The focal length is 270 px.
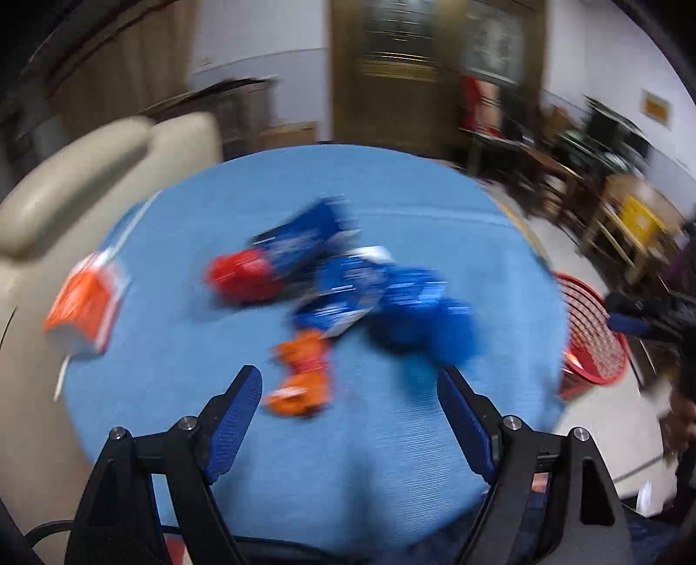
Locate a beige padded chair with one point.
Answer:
(108, 165)

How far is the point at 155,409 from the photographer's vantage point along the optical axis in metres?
0.198

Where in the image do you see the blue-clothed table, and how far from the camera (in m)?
(391,470), 0.174 m

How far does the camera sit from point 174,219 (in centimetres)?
44.0

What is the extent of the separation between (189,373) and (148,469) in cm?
20.3

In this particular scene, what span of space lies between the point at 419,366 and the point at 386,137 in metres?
2.689

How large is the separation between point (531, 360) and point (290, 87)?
2713mm

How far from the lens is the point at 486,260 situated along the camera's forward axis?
0.337 metres

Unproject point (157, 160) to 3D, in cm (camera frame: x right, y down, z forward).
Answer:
(-54.9, -39.7, 55.0)

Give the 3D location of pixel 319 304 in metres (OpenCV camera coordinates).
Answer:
(-0.026, 0.006, 0.247)

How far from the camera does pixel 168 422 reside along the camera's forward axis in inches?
7.53

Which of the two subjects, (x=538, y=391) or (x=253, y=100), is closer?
(x=538, y=391)

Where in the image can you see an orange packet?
(86, 304)

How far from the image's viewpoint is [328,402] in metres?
0.216

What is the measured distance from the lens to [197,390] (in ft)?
0.715

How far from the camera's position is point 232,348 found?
251 millimetres

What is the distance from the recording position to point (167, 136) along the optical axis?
0.569m

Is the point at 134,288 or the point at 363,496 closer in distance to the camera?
the point at 363,496

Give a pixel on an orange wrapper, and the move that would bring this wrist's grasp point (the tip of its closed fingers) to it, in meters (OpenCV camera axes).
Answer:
(304, 383), offset (-0.034, 0.034, 0.074)

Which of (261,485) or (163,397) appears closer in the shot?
(261,485)

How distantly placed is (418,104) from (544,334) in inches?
103.40
